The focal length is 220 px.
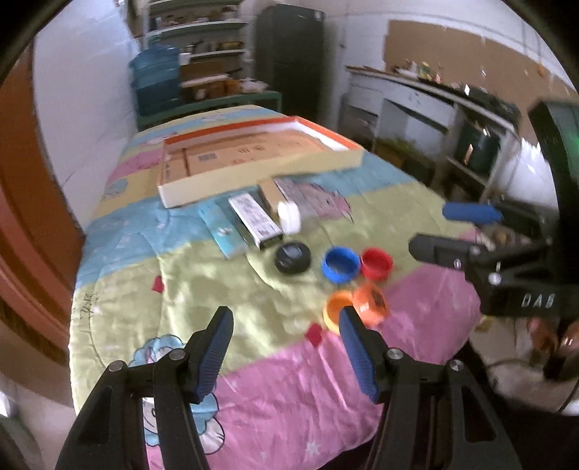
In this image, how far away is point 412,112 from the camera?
3.936 ft

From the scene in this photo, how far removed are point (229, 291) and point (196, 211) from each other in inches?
4.59

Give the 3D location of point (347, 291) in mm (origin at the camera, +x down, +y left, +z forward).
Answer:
(31, -47, 169)

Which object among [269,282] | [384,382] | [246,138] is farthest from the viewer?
[246,138]

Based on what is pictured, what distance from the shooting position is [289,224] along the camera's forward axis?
7.79 inches

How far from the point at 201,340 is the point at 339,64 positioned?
2.632 metres

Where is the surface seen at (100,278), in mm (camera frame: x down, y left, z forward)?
(26, 186, 163)

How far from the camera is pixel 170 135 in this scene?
1.589 ft

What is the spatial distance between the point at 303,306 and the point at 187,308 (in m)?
0.087

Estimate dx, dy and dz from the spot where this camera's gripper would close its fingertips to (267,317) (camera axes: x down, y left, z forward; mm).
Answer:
(11, 13, 22)

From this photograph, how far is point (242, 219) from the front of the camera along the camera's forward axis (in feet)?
0.695

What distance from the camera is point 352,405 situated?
0.108 meters

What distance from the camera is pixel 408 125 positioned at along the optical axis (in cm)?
128.8

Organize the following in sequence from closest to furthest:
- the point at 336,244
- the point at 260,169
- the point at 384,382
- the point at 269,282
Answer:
the point at 384,382 < the point at 269,282 < the point at 336,244 < the point at 260,169

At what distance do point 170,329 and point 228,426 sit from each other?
80mm

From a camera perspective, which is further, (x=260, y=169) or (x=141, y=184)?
(x=141, y=184)

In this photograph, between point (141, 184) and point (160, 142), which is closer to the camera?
point (141, 184)

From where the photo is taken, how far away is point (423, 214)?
24.8 cm

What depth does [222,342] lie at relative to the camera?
96mm

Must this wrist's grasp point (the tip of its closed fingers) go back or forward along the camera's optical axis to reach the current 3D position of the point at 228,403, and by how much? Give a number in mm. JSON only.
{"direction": "back", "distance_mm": 22}

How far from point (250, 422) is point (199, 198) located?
236mm

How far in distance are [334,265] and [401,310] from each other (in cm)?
6.7

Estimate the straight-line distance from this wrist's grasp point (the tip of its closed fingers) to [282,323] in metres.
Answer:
0.024

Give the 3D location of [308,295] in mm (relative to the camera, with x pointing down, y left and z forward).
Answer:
(32, -16, 165)

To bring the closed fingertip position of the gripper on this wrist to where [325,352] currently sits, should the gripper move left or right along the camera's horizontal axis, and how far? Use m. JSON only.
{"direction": "right", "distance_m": 0.026}

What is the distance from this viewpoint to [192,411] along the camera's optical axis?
0.101 m

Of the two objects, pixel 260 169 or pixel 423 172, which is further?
pixel 423 172
